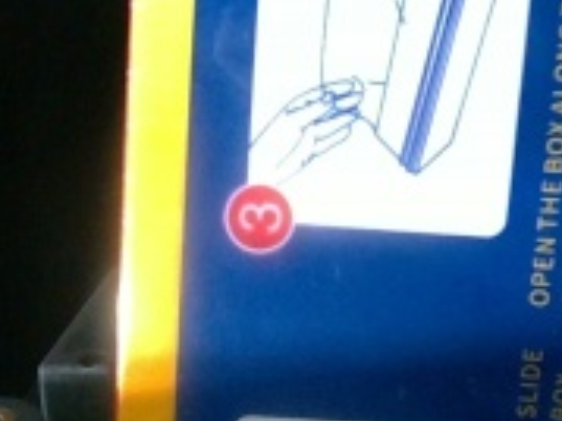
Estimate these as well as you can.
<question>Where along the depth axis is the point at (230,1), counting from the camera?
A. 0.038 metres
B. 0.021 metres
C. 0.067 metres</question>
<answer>C</answer>
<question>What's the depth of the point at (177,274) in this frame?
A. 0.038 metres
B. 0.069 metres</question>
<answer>B</answer>
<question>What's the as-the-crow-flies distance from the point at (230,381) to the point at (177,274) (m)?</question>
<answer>0.012 metres</answer>
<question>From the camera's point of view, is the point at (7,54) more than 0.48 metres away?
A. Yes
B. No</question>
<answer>A</answer>
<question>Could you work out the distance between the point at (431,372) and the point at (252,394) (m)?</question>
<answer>0.018 metres</answer>
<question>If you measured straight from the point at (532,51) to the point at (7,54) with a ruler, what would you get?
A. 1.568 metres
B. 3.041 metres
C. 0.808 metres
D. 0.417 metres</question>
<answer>C</answer>
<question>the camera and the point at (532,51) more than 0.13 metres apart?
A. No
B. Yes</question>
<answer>A</answer>
